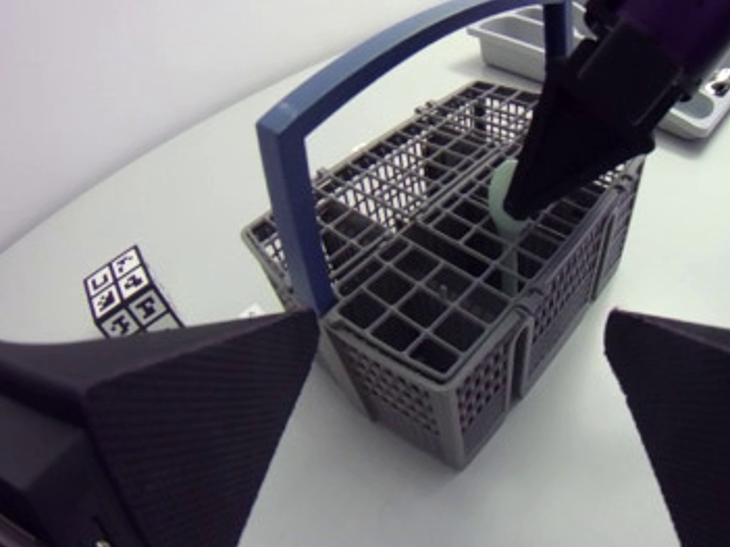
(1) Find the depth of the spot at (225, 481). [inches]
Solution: It's about 2.9 in away.
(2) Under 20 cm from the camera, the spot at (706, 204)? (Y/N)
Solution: N
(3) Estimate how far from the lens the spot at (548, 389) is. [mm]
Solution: Roughly 283 mm.
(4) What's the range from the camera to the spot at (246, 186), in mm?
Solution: Around 502 mm.
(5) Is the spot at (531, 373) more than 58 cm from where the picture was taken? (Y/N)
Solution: N
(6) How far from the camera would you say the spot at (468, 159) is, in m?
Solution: Depth: 0.263 m.
